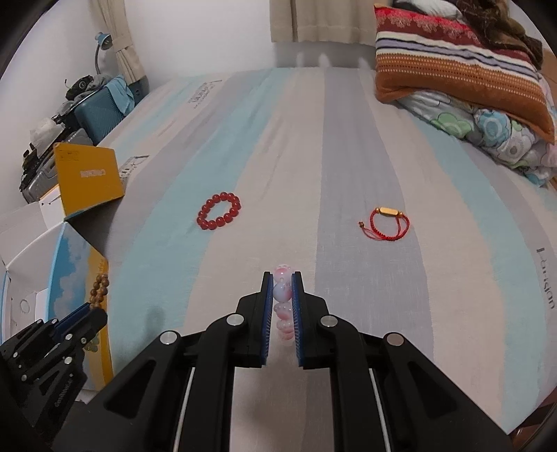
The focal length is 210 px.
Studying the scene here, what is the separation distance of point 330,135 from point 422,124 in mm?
354

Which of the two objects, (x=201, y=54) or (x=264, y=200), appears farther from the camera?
(x=201, y=54)

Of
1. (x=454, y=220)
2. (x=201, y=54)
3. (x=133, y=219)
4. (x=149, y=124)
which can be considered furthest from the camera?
(x=201, y=54)

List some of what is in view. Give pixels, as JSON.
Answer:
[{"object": "pink bead bracelet", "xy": [283, 292]}, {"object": "red cord bracelet", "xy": [385, 224]}, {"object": "red bead bracelet", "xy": [219, 210]}, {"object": "folded quilt", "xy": [463, 73]}]

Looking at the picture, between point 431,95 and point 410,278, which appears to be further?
point 431,95

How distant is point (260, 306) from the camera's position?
0.086 meters

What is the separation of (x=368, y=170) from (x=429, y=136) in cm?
32.0

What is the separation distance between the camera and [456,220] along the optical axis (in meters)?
0.283

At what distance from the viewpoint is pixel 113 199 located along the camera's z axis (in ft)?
1.158

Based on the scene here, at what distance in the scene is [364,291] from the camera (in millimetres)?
235

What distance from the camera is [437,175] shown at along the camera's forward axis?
0.365 m

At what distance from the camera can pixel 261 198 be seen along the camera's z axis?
34.8 cm

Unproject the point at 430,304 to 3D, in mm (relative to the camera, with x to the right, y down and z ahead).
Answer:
(183, 97, 211)

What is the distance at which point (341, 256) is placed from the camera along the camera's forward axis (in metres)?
0.267

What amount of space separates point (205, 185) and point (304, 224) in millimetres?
208

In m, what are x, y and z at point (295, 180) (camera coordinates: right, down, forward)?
(0.020, -0.082, 0.370)

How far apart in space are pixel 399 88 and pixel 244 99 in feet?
1.787

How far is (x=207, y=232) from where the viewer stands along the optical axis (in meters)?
0.310
